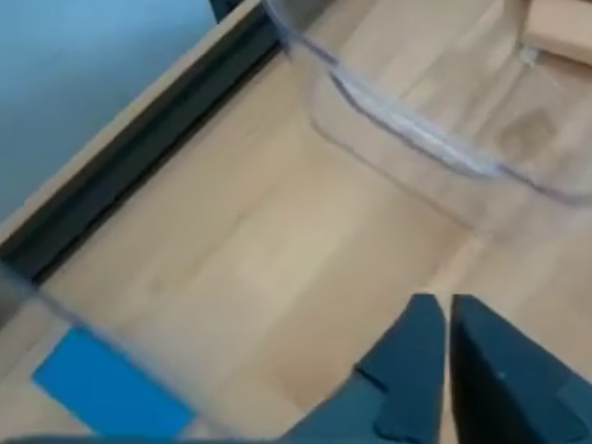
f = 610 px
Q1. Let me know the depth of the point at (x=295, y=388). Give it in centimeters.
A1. 30.6 cm

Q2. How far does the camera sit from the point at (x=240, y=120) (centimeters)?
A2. 35.1 cm

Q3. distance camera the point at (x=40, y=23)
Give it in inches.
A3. 53.7 in

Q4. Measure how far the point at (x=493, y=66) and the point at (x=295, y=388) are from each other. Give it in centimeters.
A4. 21.5 cm

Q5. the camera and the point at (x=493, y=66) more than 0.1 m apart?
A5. yes

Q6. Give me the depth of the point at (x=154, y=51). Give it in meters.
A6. 1.328 m

